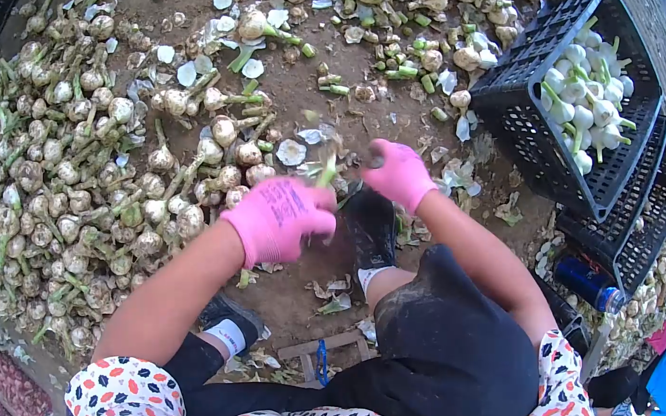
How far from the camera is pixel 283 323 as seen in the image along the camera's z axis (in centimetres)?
65.4

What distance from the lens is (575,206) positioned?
447 millimetres

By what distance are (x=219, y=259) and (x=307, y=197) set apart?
113 mm

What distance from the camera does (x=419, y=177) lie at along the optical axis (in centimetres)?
39.8

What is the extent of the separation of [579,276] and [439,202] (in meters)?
0.689

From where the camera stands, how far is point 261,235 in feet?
0.946

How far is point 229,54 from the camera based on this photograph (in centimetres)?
47.6

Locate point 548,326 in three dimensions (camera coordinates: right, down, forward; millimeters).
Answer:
(267, 139, 265)

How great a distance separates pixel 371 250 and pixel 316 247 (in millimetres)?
135

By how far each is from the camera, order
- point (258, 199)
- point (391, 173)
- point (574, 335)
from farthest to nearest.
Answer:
point (574, 335)
point (391, 173)
point (258, 199)

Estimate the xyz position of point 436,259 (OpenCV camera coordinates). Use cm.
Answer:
(11.2, 5.4, 29.7)

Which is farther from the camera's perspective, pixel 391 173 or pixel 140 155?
pixel 140 155

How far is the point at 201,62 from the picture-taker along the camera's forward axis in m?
0.458

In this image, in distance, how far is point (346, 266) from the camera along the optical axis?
0.616 meters

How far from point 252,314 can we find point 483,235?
0.522 meters

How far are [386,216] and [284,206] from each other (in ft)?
0.945

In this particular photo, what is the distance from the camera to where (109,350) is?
0.246 metres

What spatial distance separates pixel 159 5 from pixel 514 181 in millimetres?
833

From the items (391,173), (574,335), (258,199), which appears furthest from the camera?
(574,335)

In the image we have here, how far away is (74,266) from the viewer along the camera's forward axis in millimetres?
426

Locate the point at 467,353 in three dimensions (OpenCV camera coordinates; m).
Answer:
(0.099, 0.103, 0.177)

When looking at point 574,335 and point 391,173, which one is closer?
point 391,173

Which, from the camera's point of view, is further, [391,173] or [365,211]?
[365,211]
